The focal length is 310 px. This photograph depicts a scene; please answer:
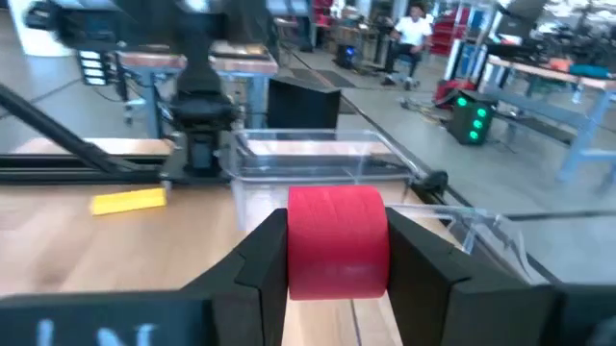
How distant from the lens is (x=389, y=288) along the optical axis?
9.1 cm

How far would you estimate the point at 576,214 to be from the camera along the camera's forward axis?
2089mm

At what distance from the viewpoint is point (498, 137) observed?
3357 millimetres

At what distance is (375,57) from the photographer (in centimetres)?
500.8

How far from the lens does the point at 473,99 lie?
9.958 feet

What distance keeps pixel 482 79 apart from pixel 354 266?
13.187 feet

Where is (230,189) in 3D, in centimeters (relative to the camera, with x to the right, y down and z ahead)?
(-12.1, 3.1, 49.5)

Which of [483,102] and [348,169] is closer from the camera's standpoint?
[348,169]

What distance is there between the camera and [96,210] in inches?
16.25

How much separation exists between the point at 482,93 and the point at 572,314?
3.649 m

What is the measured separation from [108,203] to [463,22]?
5465 millimetres

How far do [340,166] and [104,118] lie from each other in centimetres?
279.0

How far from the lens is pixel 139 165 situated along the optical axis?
0.492m

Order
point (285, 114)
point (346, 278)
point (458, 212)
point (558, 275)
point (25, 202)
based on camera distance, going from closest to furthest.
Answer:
1. point (346, 278)
2. point (458, 212)
3. point (25, 202)
4. point (558, 275)
5. point (285, 114)

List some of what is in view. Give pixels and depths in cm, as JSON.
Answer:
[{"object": "red block", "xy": [337, 241], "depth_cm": 8.9}]

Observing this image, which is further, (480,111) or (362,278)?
(480,111)

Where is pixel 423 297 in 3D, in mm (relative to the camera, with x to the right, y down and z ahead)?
(27, 29, 71)

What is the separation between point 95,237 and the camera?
1.224ft
